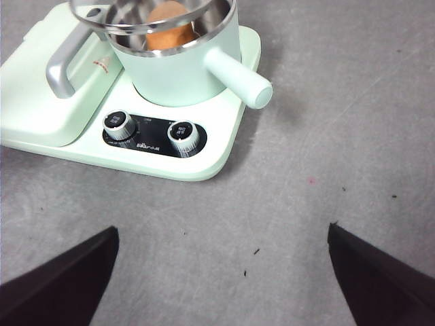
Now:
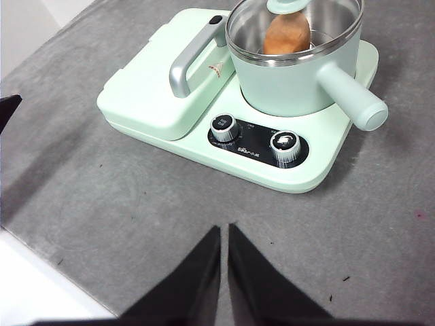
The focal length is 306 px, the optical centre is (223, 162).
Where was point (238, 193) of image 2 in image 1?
[146, 190]
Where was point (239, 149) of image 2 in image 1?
[138, 145]
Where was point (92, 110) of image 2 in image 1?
out of view
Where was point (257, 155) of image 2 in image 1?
[157, 148]
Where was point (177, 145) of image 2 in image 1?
[69, 151]
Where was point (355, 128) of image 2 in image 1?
[249, 109]
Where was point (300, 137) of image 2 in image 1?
[196, 125]
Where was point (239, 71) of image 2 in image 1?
[126, 65]
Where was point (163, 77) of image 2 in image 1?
[41, 78]
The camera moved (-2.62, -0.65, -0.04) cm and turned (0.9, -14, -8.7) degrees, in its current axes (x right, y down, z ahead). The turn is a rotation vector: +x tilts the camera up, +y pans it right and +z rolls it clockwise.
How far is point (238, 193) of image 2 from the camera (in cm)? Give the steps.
In image 1: (146, 190)
Lens distortion: small
Corrected for the turn = (146, 190) rotated by (-0.9, 14, 8.7) degrees = (218, 188)
Disparity in x = 218 - 238 = -20 px
Pixels from centre = 218 - 223 = -5 px
Depth = (focal length × move right - pixels from centre × move ahead) / disparity = (306 × (-2.62) - (-5) × (-0.04)) / (-20) = (-801.72 - 0.2) / (-20) = -801.92 / (-20) = 40.1 cm
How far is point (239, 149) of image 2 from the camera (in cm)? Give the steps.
In image 1: (138, 145)
Lens distortion: small
Corrected for the turn = (138, 145) rotated by (-0.9, 14, 8.7) degrees = (218, 144)
Disparity in x = 218 - 239 = -21 px
Pixels from centre = 218 - 223 = -5 px
Depth = (focal length × move right - pixels from centre × move ahead) / disparity = (306 × (-2.62) - (-5) × (-0.04)) / (-21) = (-801.72 - 0.2) / (-21) = -801.92 / (-21) = 38.2 cm
